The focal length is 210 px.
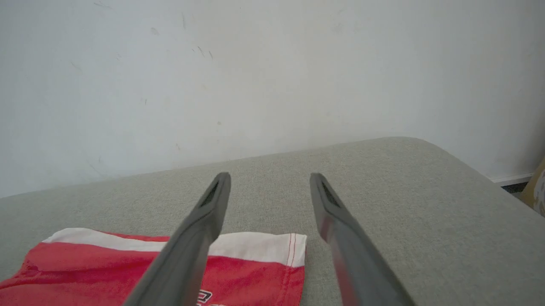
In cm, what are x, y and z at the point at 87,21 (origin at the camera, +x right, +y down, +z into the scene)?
(-35.5, -25.6, 39.0)

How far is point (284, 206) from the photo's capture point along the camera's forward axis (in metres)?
0.28

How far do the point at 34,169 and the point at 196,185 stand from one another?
23.11 inches

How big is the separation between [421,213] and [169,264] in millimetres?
279

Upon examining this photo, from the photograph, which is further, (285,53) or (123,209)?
(285,53)

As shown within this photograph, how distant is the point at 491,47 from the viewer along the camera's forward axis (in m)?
0.42

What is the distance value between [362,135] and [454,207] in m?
0.30

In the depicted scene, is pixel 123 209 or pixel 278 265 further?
pixel 123 209

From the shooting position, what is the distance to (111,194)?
0.37 m

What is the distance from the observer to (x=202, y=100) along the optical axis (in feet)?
1.56

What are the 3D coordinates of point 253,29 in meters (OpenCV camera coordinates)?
(-0.032, -0.239, 0.405)

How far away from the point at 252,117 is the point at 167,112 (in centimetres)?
20.0

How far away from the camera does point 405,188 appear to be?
282 millimetres

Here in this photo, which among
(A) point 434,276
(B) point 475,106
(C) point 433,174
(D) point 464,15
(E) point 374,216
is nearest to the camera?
(A) point 434,276

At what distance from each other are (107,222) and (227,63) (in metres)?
0.35

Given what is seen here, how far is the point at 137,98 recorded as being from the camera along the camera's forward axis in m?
0.47

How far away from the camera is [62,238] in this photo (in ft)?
0.77

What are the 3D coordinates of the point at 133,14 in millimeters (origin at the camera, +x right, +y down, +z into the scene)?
(-259, -264, 387)

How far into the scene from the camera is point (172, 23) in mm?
397

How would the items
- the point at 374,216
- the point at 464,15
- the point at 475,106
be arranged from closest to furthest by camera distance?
the point at 374,216 → the point at 464,15 → the point at 475,106

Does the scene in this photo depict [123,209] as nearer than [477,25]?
Yes

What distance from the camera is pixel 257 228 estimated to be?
251 millimetres

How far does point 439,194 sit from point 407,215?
2.69 inches
